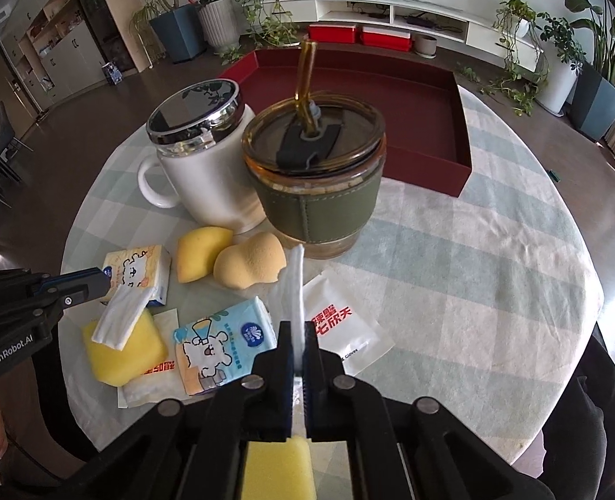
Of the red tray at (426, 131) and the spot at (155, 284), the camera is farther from the red tray at (426, 131).
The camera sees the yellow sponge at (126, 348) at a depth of 15 centimeters.
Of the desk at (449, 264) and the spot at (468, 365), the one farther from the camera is the desk at (449, 264).
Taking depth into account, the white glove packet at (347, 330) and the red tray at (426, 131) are 26 centimeters apart.
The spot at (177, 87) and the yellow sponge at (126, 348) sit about 195 centimeters from each other.
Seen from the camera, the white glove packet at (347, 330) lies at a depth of 18 centimeters.
